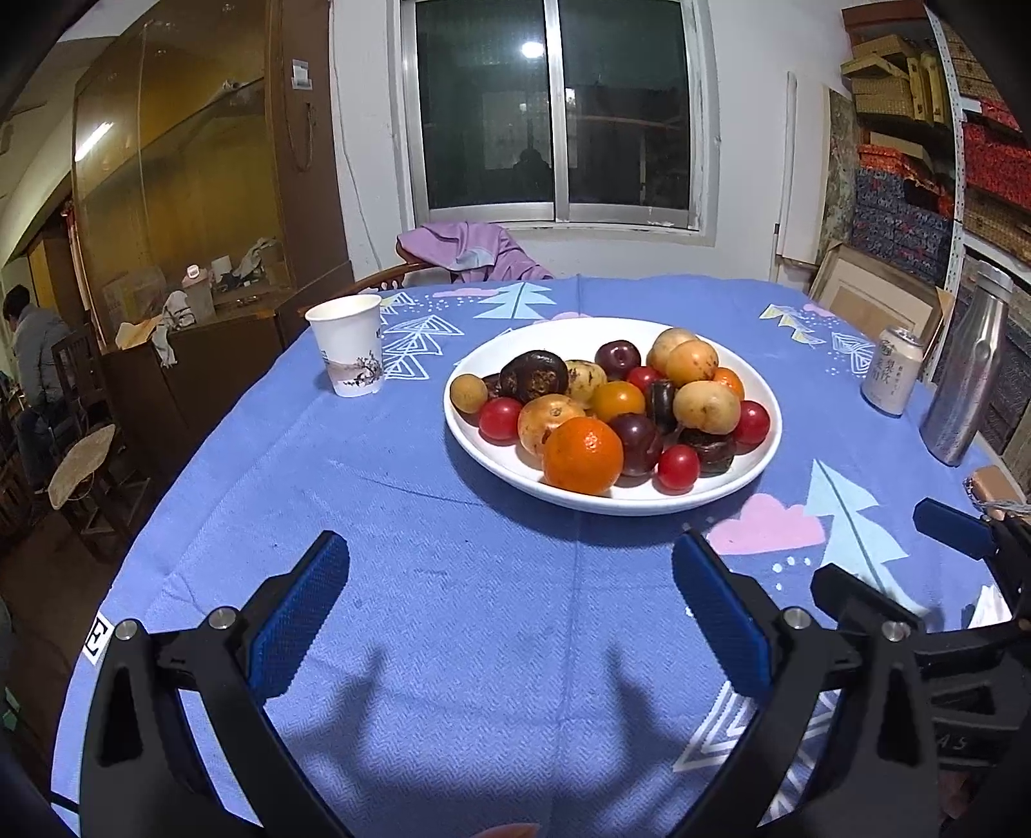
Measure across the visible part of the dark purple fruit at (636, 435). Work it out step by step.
Real size: about 3.7 cm
Edge pixels: (631, 414), (647, 474)
Apparent size = sqrt((647 - 631)^2 + (474 - 414)^2) = 62 px
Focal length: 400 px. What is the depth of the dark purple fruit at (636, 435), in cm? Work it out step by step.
Depth = focal length * real size / apparent size = 400 * 3.7 / 62 = 23.9 cm
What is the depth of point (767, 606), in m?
0.07
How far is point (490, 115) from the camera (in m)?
1.16
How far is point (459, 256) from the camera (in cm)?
107.7
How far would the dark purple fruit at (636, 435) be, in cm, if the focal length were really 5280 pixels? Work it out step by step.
Depth = focal length * real size / apparent size = 5280 * 3.7 / 62 = 315.1 cm
